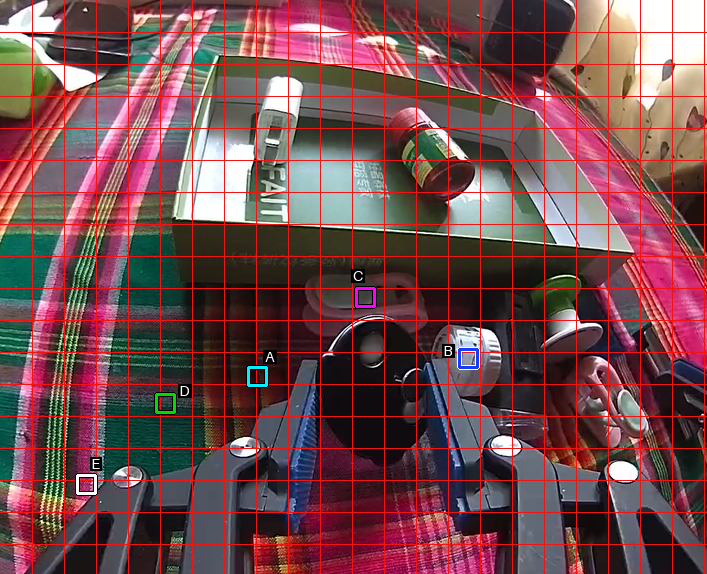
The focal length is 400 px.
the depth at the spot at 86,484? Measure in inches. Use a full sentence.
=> From the viewpoint of this photo, the spot at 86,484 is 3.9 in away.
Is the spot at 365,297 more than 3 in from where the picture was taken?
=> yes
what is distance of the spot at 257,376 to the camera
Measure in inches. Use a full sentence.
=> The depth at the spot at 257,376 is 5.5 in.
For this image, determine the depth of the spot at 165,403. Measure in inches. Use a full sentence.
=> The camera is separated from the spot at 165,403 by 4.9 in.
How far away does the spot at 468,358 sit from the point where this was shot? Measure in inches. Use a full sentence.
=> The distance between the lens and the spot at 468,358 is 5.4 in.
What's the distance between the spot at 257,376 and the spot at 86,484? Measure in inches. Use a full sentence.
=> The segment joining the spot at 257,376 and the spot at 86,484 has a length of 3.0 in.
